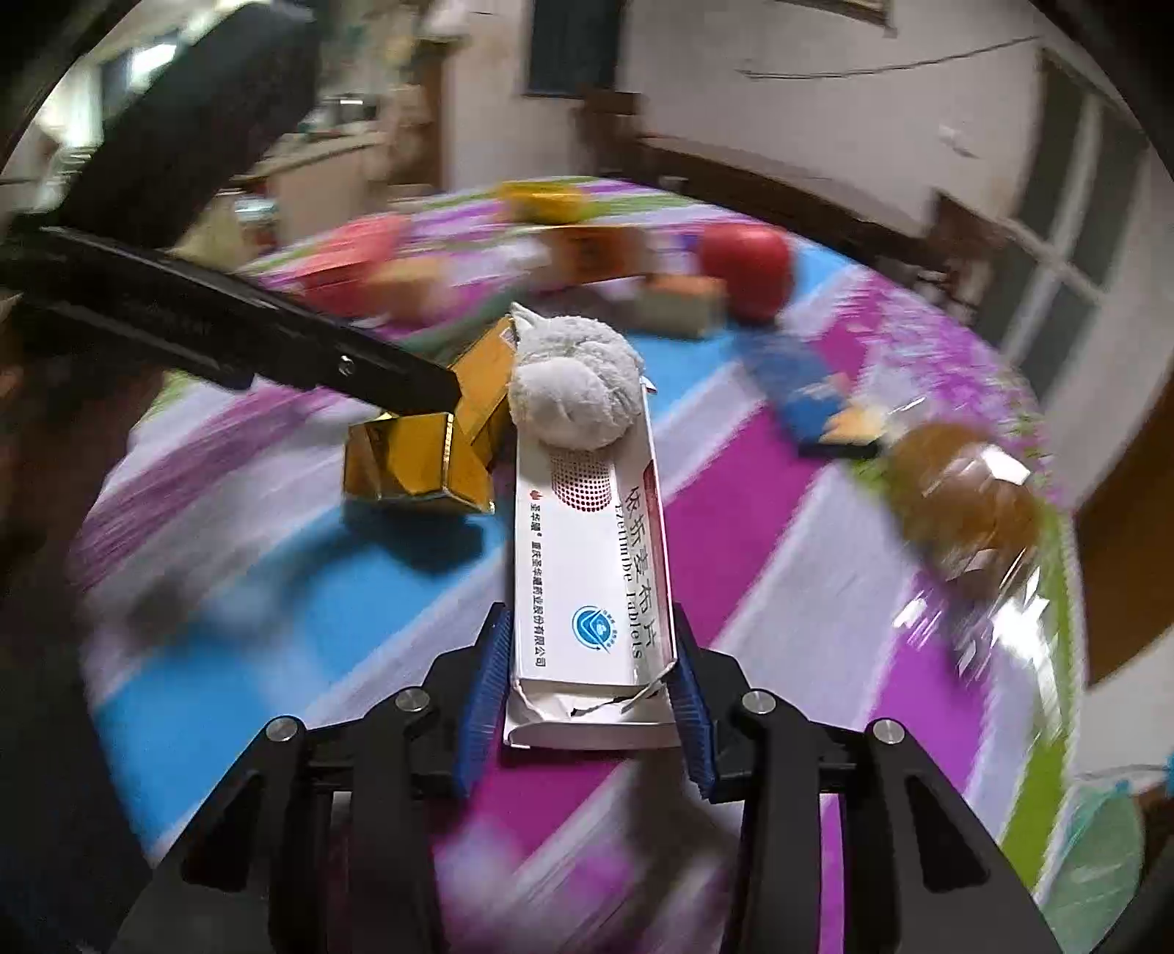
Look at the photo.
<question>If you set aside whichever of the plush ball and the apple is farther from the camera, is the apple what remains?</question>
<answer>no</answer>
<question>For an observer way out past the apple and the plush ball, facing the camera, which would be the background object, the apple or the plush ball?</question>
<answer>the plush ball</answer>
